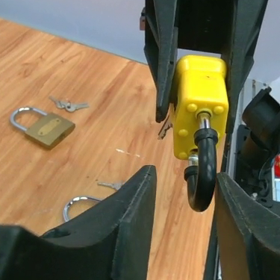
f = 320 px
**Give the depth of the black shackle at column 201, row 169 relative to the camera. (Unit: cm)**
12.9 cm.

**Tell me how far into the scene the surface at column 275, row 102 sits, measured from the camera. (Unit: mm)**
486 mm.

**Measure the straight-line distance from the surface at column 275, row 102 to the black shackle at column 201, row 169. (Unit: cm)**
41.0 cm.

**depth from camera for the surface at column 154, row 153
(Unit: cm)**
57.4 cm.

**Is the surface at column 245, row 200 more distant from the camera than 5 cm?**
Yes.

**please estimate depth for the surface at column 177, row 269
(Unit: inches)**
16.9 in.

